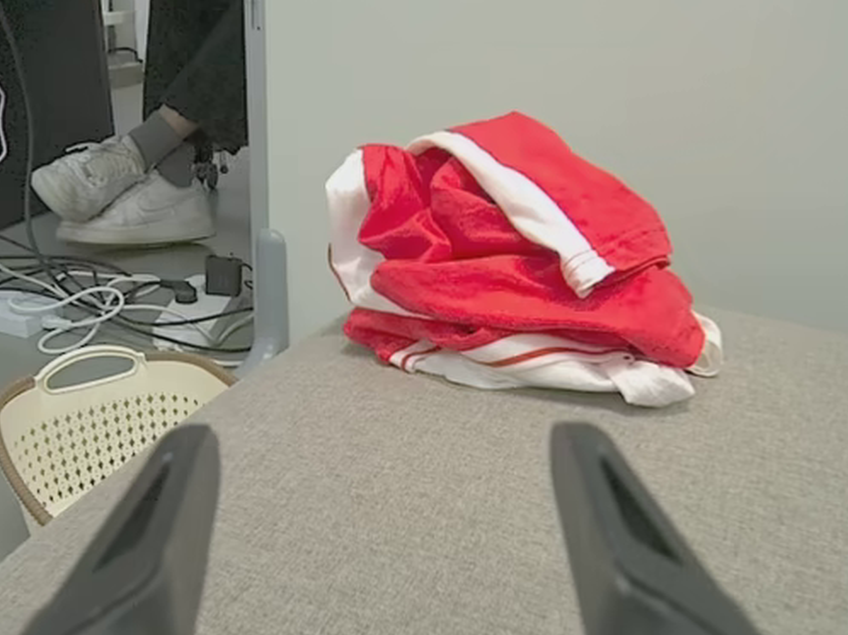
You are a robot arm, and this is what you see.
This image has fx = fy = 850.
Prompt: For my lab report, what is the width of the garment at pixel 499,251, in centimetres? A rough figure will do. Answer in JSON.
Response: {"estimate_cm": 18}

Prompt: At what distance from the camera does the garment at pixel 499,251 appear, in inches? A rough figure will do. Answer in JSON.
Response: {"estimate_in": 17}

